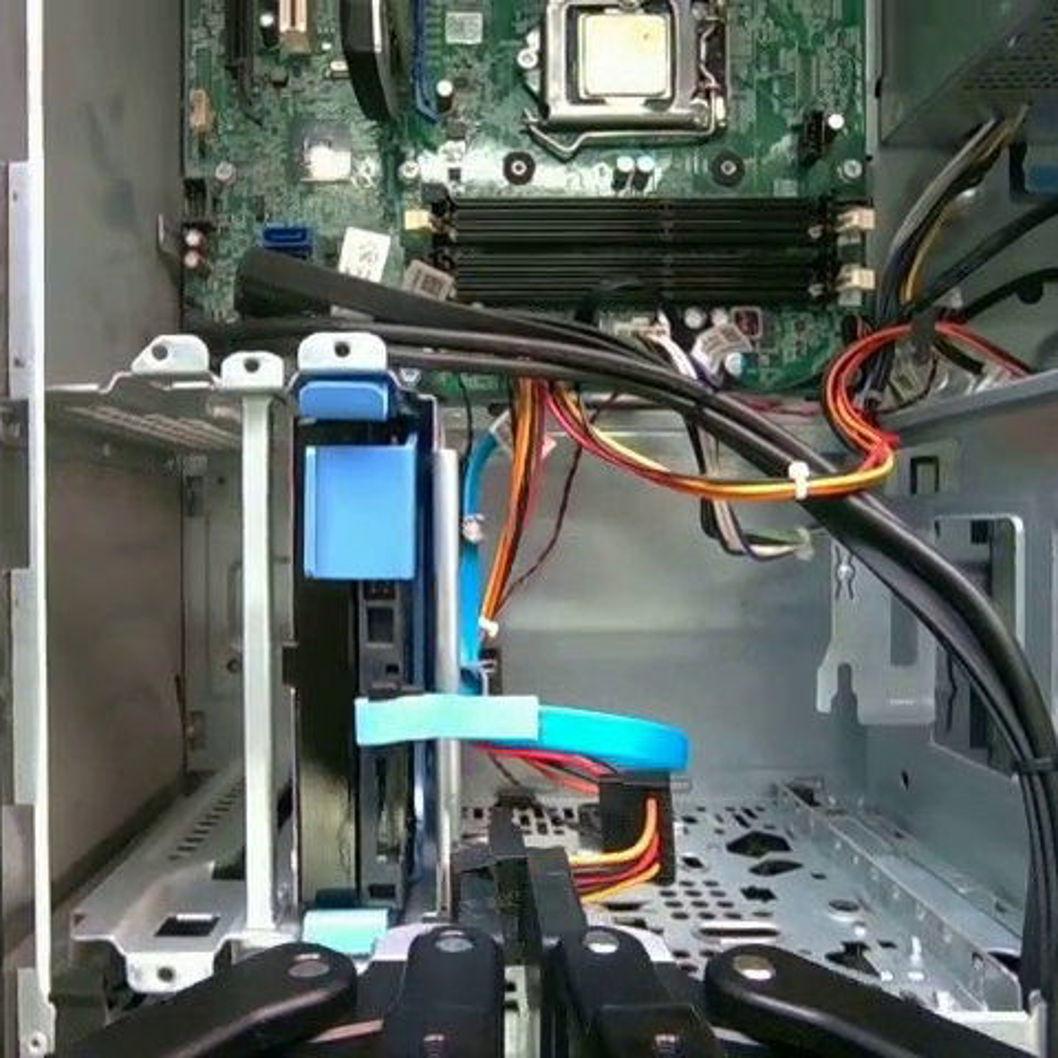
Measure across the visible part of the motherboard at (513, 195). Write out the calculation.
Real span ~ 24.1 cm
Opposite edges: (186, 195), (865, 195)
Span in pixels = 865 - 186 = 679 px
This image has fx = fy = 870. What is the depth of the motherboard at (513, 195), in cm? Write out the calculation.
Depth = focal length * real span / span in pixels = 870 * 24.1 / 679 = 30.9 cm
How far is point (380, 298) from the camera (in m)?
0.242
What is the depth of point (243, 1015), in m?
0.093
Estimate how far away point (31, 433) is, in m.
0.162
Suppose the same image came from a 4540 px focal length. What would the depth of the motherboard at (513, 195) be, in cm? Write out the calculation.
Depth = focal length * real span / span in pixels = 4540 * 24.1 / 679 = 161.1 cm
